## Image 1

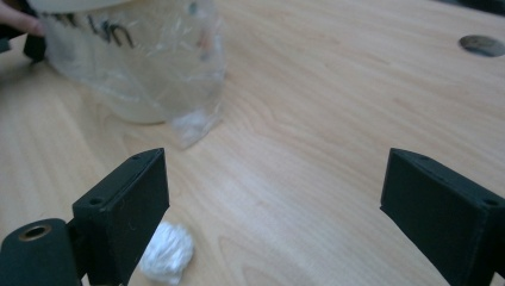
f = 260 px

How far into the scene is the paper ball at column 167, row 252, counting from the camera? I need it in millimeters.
166
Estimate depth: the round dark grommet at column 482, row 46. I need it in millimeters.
316
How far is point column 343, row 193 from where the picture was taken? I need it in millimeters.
210
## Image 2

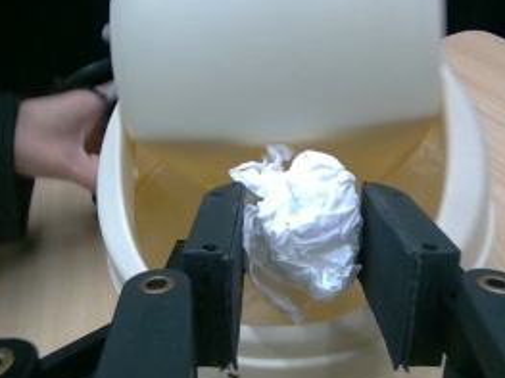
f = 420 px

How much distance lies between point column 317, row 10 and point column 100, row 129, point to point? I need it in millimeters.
230
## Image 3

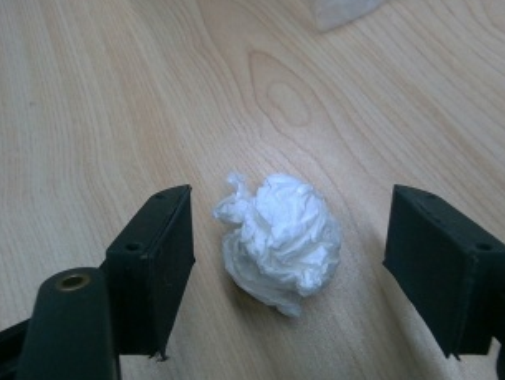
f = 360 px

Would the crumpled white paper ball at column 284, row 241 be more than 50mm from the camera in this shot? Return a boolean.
True
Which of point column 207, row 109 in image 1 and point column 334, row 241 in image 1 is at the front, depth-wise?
point column 334, row 241 in image 1
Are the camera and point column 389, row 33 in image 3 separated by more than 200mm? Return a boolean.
False
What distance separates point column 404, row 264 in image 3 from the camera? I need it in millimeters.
85
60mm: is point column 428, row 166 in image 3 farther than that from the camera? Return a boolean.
True
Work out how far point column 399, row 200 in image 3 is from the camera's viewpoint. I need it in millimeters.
87
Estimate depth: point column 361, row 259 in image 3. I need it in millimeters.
115
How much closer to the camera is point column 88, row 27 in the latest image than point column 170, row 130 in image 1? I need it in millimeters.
93
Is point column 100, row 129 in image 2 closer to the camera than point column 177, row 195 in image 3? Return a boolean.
False
